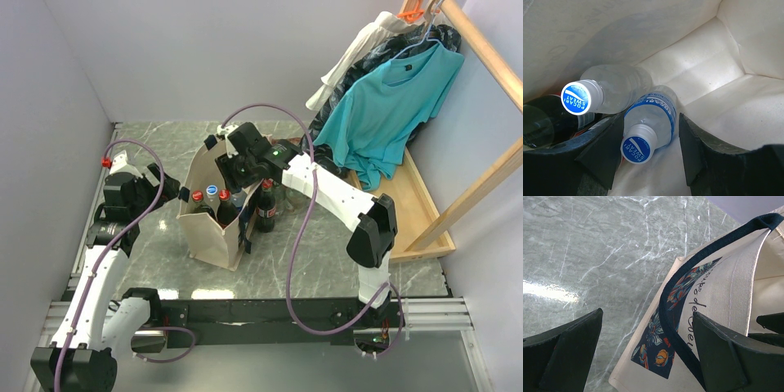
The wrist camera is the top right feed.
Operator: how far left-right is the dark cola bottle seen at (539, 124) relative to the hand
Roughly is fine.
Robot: 11 centimetres to the left
